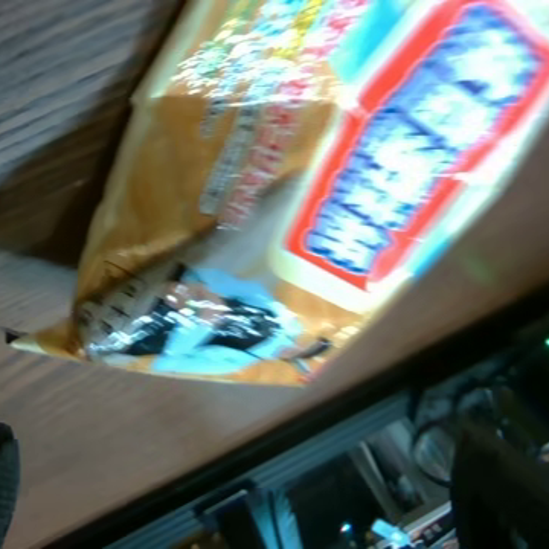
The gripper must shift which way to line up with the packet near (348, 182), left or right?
Right
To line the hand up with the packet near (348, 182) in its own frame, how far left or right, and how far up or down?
1.4 in right and 1.4 in up
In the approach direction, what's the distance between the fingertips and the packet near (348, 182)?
2.6 in
